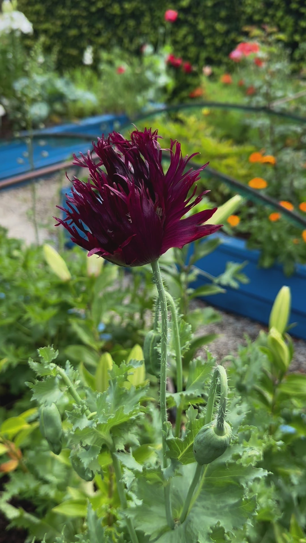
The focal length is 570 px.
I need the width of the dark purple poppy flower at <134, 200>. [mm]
Roughly 91 mm

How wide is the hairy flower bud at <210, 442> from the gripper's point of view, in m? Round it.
Roughly 0.02 m

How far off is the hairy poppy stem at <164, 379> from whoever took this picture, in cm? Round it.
Roughly 37 cm

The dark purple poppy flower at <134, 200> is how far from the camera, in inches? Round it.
Roughly 13 in

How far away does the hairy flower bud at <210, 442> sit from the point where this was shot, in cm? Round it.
Roughly 33 cm

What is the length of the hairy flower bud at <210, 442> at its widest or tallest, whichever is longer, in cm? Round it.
Roughly 3 cm

